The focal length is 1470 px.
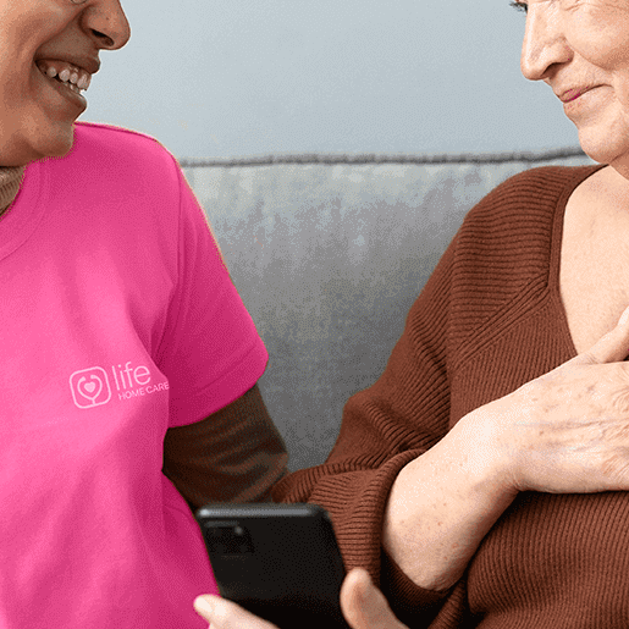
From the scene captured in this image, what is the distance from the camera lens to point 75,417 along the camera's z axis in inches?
50.9

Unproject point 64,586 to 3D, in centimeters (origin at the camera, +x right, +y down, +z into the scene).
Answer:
(-22, 24, 129)

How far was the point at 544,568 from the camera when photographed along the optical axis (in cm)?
125

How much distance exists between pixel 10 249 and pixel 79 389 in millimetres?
140

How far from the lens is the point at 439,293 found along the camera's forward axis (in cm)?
147

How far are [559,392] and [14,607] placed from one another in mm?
506

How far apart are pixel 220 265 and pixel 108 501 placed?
0.30 metres

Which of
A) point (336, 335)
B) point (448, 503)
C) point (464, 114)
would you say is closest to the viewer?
point (448, 503)

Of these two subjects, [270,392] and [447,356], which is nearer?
[447,356]

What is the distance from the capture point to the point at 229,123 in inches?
79.8

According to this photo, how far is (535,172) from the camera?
1503 millimetres

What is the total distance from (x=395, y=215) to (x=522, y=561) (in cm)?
57

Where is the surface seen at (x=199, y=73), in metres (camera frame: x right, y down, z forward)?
(-0.16, -0.32, 2.01)

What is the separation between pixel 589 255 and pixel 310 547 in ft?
1.69

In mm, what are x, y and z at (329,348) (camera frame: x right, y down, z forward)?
(17, 40, 1693)

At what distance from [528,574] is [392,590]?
14cm

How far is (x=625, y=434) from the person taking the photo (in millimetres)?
1195

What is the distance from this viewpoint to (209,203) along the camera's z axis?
173 centimetres

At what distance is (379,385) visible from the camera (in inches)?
58.6

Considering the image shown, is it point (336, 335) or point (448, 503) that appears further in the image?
point (336, 335)

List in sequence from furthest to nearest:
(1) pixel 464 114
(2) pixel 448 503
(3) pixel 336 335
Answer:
(1) pixel 464 114, (3) pixel 336 335, (2) pixel 448 503

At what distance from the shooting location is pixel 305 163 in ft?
5.80

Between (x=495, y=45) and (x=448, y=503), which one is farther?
(x=495, y=45)
